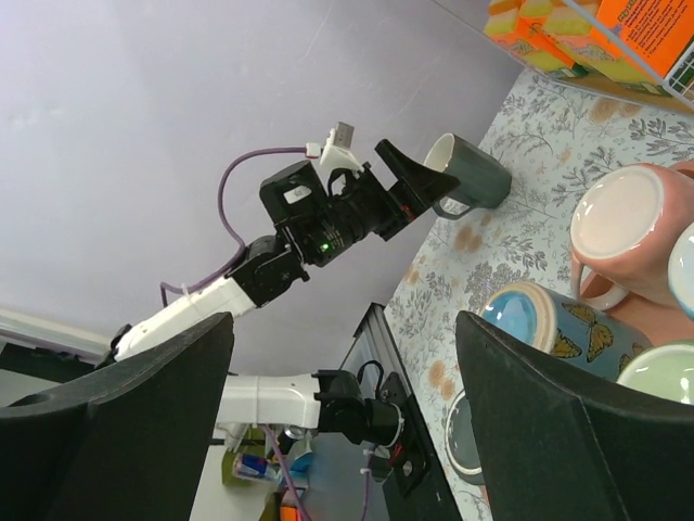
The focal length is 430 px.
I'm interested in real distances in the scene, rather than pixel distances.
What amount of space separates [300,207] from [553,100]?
0.395 meters

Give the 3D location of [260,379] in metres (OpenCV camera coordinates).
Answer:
(-0.122, 0.161, 0.599)

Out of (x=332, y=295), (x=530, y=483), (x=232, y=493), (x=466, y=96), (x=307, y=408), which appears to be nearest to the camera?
(x=530, y=483)

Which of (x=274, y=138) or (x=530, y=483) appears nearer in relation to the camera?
(x=530, y=483)

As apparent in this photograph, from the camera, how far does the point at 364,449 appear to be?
70.9 cm

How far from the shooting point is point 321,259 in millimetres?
511

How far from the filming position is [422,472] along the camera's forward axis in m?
0.559

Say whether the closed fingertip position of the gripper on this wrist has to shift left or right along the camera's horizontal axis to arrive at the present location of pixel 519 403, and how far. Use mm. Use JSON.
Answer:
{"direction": "right", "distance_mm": 40}

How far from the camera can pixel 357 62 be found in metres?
0.710

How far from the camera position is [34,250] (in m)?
0.783

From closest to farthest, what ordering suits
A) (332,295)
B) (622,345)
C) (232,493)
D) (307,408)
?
(622,345), (307,408), (332,295), (232,493)

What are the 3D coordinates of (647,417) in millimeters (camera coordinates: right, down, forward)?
(40, 20, 55)

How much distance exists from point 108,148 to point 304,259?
45.9 cm

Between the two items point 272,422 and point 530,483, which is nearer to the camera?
point 530,483

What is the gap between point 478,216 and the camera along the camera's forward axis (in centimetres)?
66.6

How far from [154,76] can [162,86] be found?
0.018 m

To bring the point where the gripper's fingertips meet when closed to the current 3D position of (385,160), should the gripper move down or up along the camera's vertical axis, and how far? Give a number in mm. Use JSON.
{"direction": "up", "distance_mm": 145}

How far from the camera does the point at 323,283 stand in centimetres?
88.2

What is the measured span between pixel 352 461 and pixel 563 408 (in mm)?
757

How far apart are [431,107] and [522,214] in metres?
0.295

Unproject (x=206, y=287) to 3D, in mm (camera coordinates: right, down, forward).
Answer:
(-169, 26, 510)

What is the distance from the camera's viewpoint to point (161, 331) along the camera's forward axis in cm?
51.5

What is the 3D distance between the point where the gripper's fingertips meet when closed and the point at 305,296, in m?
0.748

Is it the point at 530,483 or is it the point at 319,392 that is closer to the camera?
the point at 530,483

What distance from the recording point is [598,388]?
81mm

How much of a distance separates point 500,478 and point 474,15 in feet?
2.488

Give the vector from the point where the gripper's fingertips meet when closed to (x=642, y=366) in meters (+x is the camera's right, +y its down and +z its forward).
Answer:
(0.173, 0.040, 0.096)
